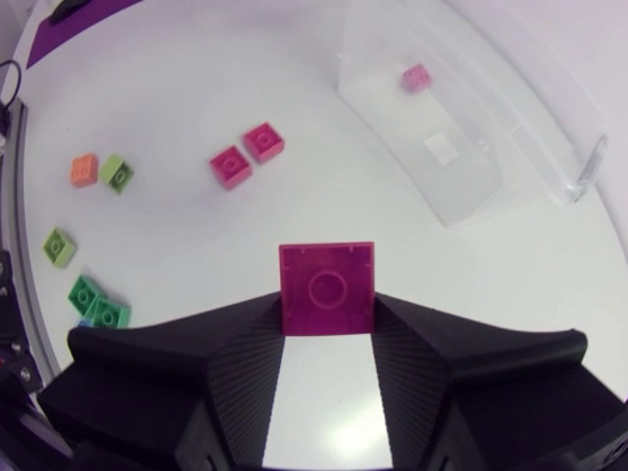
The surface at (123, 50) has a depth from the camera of 0.334 m.
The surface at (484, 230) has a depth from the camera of 0.319 m.
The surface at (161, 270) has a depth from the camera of 0.264 m.
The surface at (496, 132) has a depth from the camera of 0.168 m.
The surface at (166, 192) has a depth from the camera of 0.286 m.
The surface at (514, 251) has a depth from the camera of 0.317 m.
